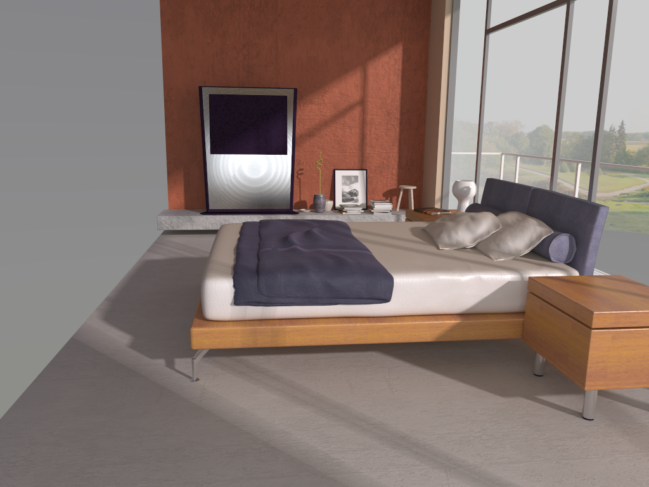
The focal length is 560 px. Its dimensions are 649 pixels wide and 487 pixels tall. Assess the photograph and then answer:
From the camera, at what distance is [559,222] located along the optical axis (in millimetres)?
3708

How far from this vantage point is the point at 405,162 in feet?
25.6

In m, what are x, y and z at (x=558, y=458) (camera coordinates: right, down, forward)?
(1.00, 0.92, 2.40)

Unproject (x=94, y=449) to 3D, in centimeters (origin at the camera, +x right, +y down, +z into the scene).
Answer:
(-99, 89, 242)

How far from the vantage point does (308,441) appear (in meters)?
2.50

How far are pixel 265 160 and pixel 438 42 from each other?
8.72 feet

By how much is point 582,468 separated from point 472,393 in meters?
0.72

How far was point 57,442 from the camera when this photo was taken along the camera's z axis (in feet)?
8.10

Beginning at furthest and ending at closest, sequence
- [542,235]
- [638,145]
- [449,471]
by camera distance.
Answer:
[638,145]
[542,235]
[449,471]

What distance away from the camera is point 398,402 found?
288 cm

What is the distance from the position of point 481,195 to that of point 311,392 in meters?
22.4

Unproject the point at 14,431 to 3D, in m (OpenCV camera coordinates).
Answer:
(-1.41, 0.85, 2.55)

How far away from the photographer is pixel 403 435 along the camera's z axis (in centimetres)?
257

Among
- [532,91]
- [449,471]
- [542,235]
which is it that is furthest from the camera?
[532,91]

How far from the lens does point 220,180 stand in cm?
708

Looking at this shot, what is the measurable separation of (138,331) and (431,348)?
196cm

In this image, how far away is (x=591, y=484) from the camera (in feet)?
7.31

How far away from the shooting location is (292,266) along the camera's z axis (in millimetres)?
3176

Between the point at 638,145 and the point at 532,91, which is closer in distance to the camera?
the point at 638,145

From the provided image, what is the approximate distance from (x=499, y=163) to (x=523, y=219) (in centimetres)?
2084

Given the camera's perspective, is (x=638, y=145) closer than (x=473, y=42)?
Yes

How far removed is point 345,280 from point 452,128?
464 centimetres

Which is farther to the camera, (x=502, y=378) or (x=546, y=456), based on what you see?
(x=502, y=378)
